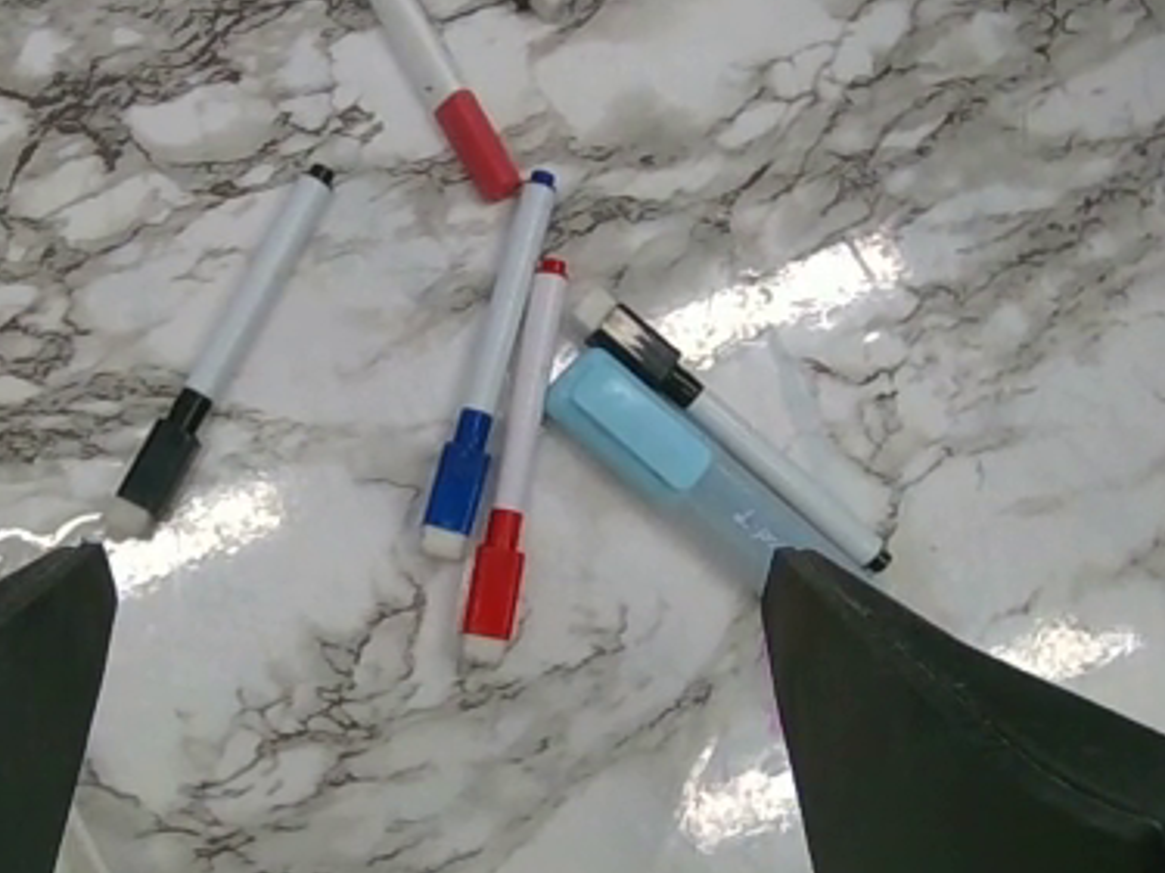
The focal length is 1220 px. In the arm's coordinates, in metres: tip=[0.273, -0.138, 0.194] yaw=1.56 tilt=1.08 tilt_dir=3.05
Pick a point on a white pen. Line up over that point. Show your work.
White pen: at (610, 324)
Going straight down, the gripper lands at: (378, 627)
Error right in the image ≈ 0.061 m
Error up in the image ≈ 0.081 m
Image right, in the arm's axes = (cos(yaw), sin(yaw)) = (cos(1.56), sin(1.56)) = (0.011, 1.000)
Image up, in the arm's axes = (-sin(yaw), cos(yaw)) = (-1.000, 0.011)
Move = error right × image right + error up × image up = 0.061 × (0.011, 1.000) + 0.081 × (-1.000, 0.011) = (-0.080, 0.062) m
Goal = tip + move = (0.273, -0.138) + (-0.080, 0.062) = (0.193, -0.076) m
Distance to move = √((-0.080)² + 0.062²) = 0.101 m
Lined up to begin with (within 0.02 m)? 0.101 ≥ 0.02, so no
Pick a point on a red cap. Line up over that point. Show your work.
Red cap: at (464, 122)
Going straight down, the gripper lands at: (378, 627)
Error right in the image ≈ 0.022 m
Error up in the image ≈ 0.137 m
Image right, in the arm's axes = (cos(yaw), sin(yaw)) = (cos(1.56), sin(1.56)) = (0.011, 1.000)
Image up, in the arm's axes = (-sin(yaw), cos(yaw)) = (-1.000, 0.011)
Move = error right × image right + error up × image up = 0.022 × (0.011, 1.000) + 0.137 × (-1.000, 0.011) = (-0.137, 0.024) m
Goal = tip + move = (0.273, -0.138) + (-0.137, 0.024) = (0.136, -0.114) m
Distance to move = √((-0.137)² + 0.024²) = 0.139 m
Lined up to begin with (within 0.02 m)? 0.139 ≥ 0.02, so no
